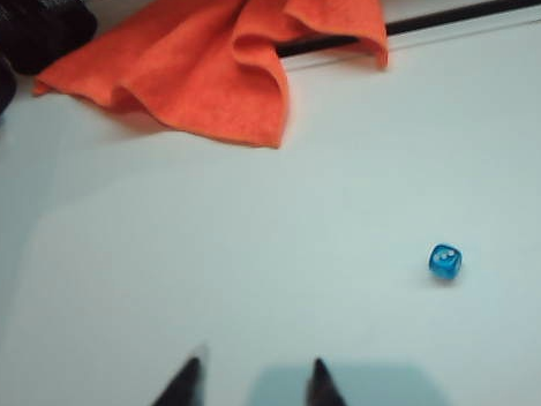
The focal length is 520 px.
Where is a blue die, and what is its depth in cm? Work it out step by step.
Location: (445, 261)
Edge pixels: (442, 281), (447, 244)
Size in pixels = √((447 - 442)² + (281 - 244)²) = 37 px
Physical size ≈ 1.7 cm
Depth = focal length × physical size / size in pixels = 520 × 1.7 / 37 = 23.9 cm
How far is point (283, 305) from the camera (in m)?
0.253
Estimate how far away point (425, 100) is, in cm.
30.4
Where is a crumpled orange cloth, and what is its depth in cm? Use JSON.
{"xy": [240, 43], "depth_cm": 35.2}
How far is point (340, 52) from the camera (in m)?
0.348
